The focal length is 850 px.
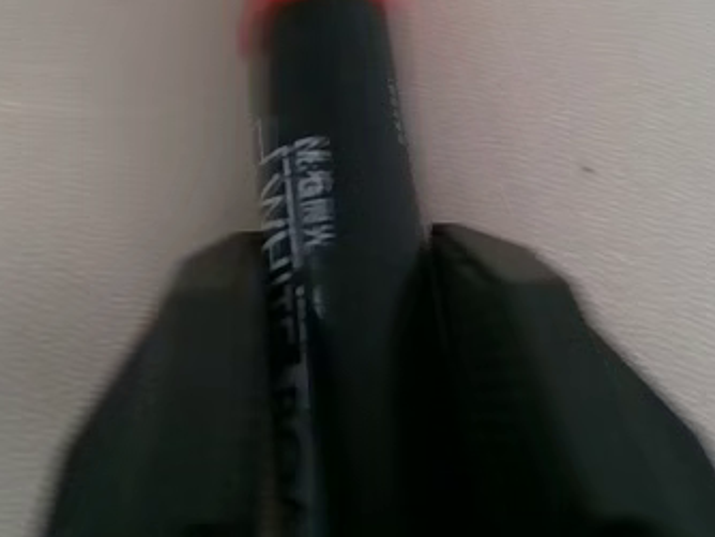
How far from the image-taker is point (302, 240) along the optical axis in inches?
3.50

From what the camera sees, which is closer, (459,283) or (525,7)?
(459,283)

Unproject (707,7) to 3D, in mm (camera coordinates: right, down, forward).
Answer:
(51, -38, 123)

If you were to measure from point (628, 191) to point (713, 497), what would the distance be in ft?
0.175

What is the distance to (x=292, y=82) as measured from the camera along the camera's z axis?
9.7 cm

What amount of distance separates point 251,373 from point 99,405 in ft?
0.042

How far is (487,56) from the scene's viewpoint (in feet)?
0.389

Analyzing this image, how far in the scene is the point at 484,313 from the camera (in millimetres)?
77

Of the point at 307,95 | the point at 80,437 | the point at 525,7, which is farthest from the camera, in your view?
the point at 525,7

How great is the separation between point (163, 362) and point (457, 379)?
0.028m

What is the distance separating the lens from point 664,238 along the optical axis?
4.35 inches

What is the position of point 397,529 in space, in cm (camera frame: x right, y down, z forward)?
(0.3, 2.3, 7.7)

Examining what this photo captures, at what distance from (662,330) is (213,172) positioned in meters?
0.060

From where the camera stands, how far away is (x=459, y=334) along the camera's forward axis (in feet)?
0.266

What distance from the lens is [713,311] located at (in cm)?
10.7

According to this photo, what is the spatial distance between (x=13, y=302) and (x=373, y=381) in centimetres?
5.3

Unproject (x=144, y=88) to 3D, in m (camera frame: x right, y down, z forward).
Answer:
(-0.031, -0.026, 0.118)

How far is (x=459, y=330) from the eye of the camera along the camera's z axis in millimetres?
81

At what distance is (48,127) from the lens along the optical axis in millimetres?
116

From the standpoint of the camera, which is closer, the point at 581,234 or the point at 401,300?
the point at 401,300

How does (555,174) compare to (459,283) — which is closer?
(459,283)

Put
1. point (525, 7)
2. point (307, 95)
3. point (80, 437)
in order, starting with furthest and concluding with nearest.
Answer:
point (525, 7) → point (307, 95) → point (80, 437)
